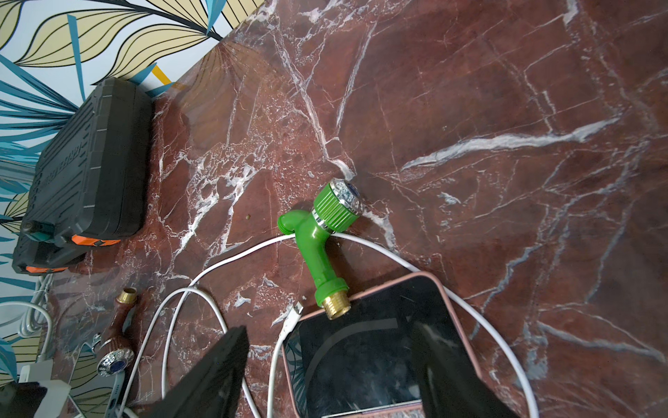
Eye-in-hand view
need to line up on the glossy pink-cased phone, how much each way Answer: Correction is 6 centimetres to the right and 10 centimetres down.
